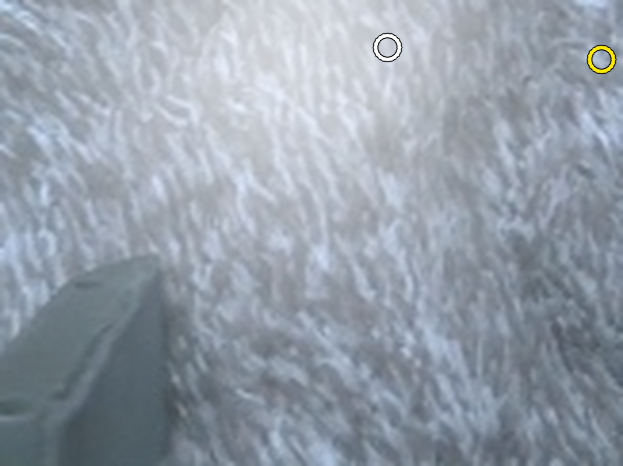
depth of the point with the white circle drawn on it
110 mm

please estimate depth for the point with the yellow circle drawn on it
111 mm

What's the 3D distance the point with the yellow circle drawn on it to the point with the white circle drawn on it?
29 mm

